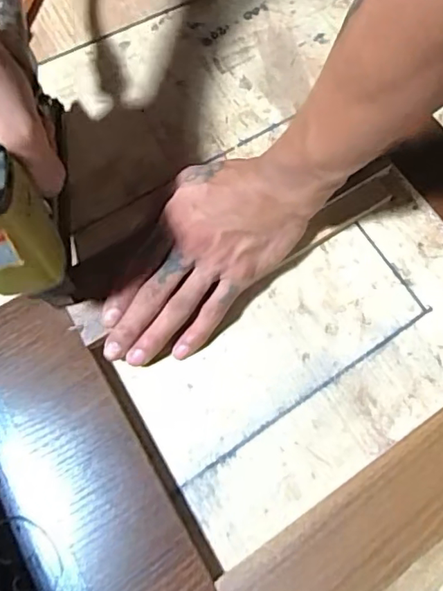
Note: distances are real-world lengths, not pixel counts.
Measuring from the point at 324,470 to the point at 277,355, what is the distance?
8.3 cm

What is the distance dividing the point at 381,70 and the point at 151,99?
284 millimetres

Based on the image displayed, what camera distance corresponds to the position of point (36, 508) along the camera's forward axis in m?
0.367

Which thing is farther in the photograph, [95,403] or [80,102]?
[80,102]

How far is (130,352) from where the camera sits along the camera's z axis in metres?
0.395

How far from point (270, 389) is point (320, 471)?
0.209 ft

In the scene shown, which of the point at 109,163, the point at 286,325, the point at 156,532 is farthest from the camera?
the point at 109,163

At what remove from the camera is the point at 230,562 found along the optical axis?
0.366 m

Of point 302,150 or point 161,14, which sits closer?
point 302,150

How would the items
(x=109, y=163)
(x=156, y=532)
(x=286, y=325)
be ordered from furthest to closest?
(x=109, y=163) > (x=286, y=325) > (x=156, y=532)

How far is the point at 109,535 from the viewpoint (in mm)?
364

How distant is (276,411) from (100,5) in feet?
1.328

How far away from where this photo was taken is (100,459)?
1.232 feet

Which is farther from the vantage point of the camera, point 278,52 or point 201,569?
point 278,52

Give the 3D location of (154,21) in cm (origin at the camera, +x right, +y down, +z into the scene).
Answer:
(-6.3, -26.2, 50.2)

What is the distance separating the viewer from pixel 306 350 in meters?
0.398

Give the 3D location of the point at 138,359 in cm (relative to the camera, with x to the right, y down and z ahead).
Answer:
(-5.4, 4.2, 39.6)

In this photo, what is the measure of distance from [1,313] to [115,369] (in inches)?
3.49

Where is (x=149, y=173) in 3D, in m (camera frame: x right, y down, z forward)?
(-0.057, -0.101, 0.447)

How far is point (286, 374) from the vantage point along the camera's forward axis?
1.294 feet

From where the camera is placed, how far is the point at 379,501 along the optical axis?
0.353 m

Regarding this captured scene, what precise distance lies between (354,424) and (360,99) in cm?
22.5

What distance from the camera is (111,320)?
0.395 meters
